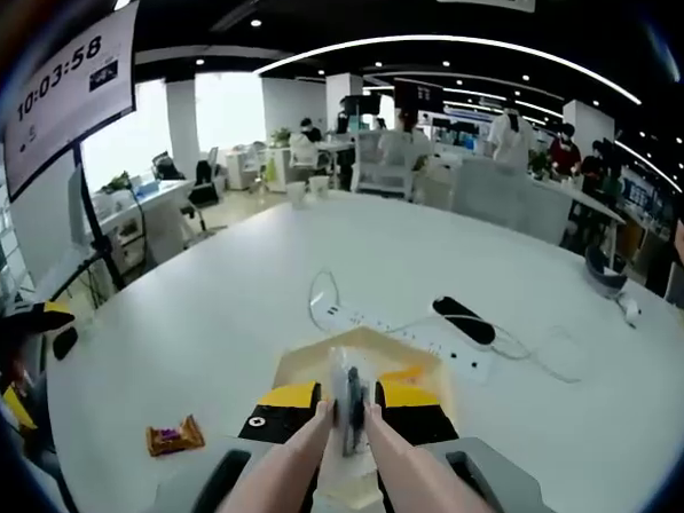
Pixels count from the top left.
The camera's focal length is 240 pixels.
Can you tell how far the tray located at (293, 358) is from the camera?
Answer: Roughly 10.7 inches.
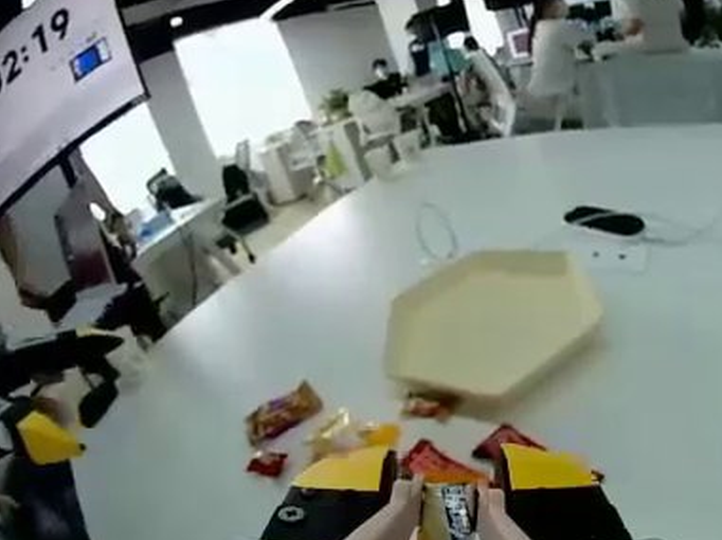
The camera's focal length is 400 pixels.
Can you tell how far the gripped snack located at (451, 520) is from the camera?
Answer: Roughly 3.6 inches.
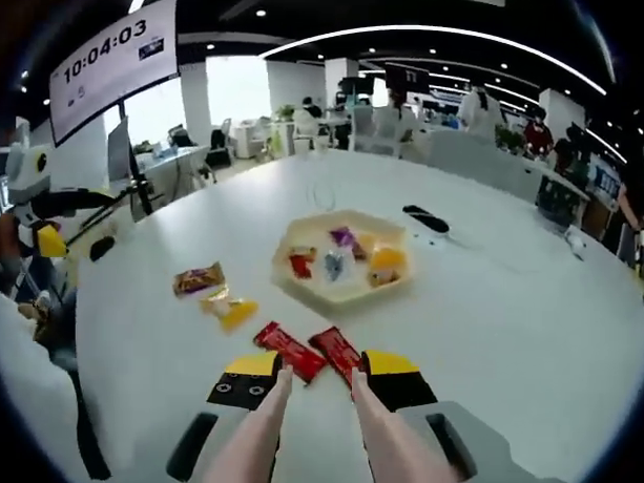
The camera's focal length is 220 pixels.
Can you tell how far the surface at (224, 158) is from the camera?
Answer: Roughly 83.2 inches.
